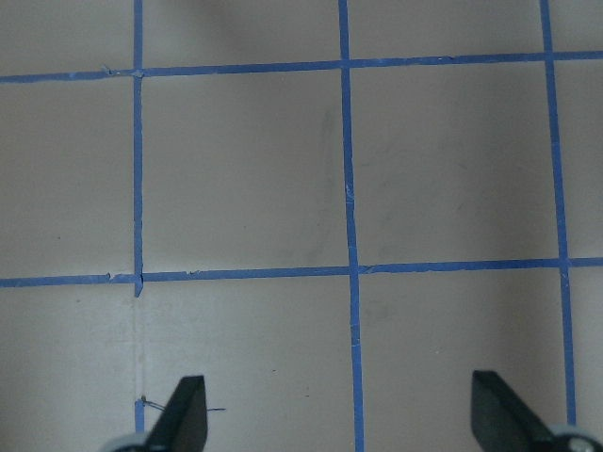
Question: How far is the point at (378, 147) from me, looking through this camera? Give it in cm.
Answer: 51 cm

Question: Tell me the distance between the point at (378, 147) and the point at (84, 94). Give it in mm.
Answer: 351 mm

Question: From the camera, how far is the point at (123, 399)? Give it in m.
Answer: 0.50 m

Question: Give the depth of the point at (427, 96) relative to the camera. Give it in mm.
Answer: 509 mm

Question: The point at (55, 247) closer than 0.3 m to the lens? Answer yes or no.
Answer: no

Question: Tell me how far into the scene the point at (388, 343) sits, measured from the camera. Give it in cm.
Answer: 50 cm

